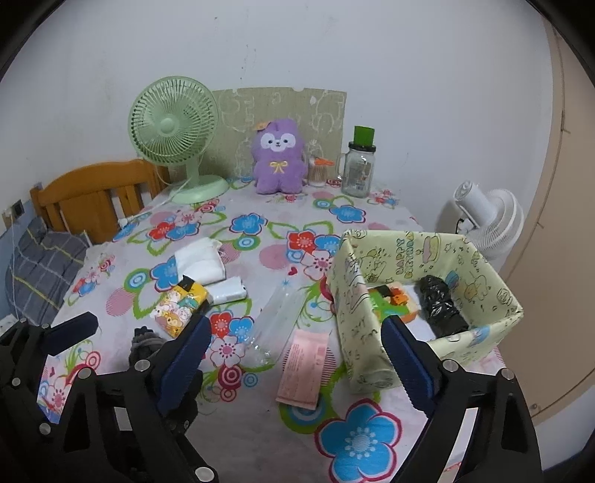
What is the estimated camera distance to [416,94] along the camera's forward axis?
0.507m

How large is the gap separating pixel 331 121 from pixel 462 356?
2.125 ft

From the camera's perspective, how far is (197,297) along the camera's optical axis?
252 mm

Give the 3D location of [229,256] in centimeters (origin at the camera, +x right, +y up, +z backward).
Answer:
(-10.9, -0.3, -36.8)

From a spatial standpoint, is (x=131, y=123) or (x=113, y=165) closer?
(x=131, y=123)

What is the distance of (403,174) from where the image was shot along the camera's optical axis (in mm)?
676

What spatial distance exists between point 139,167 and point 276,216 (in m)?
0.526

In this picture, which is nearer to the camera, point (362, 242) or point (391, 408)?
point (391, 408)

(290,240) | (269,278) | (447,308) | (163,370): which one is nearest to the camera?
(163,370)

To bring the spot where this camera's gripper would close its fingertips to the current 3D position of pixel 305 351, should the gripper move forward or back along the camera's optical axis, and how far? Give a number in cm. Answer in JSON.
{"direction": "forward", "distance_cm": 10.3}

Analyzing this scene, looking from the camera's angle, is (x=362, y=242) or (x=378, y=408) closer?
(x=378, y=408)

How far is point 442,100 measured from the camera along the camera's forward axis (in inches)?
19.82

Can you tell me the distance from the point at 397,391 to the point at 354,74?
72.7cm

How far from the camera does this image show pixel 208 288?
0.294 m

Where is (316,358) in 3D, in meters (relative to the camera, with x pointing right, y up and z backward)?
(0.022, -0.110, -0.225)

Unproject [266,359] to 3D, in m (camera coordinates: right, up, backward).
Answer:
(-0.031, -0.114, -0.230)

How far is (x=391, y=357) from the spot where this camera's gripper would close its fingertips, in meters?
0.058

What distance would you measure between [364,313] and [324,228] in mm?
292

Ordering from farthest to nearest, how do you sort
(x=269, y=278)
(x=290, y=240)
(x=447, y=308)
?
(x=290, y=240) > (x=269, y=278) > (x=447, y=308)

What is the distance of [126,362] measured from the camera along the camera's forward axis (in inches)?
7.81

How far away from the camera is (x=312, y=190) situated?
600mm

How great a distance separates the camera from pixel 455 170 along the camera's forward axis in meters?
0.654

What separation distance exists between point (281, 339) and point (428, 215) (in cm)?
78.2

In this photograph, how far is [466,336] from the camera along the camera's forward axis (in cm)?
13.8

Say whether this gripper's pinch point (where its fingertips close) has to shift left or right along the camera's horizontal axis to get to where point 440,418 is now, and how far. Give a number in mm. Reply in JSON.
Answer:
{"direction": "right", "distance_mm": 40}

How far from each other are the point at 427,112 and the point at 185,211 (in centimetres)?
77.4

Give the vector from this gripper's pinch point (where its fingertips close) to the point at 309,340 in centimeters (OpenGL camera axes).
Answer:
(1.4, -6.0, -11.5)
